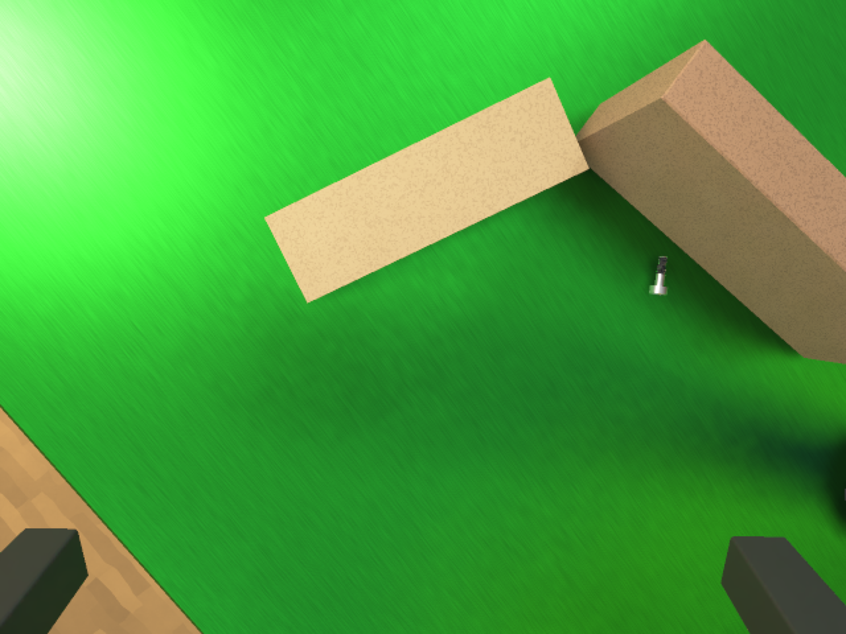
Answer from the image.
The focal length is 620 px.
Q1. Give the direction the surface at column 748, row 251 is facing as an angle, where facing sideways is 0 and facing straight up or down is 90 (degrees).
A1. 0

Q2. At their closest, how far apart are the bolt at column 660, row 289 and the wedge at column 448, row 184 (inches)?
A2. 2.7

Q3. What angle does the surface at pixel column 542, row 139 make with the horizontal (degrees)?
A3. 12

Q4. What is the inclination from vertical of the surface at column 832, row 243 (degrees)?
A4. 89

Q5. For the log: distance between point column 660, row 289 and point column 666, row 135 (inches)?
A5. 4.0

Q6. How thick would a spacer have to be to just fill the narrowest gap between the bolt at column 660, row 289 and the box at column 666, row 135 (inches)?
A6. 0.4

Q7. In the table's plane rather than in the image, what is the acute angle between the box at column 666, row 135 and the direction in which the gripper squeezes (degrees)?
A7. 38

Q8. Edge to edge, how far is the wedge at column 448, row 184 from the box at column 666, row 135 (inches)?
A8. 0.4

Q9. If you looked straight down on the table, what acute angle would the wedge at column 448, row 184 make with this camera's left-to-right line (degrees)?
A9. 26

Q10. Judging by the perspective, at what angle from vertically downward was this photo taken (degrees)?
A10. 11

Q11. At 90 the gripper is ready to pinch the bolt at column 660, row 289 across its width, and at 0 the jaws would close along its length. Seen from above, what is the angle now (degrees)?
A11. 83

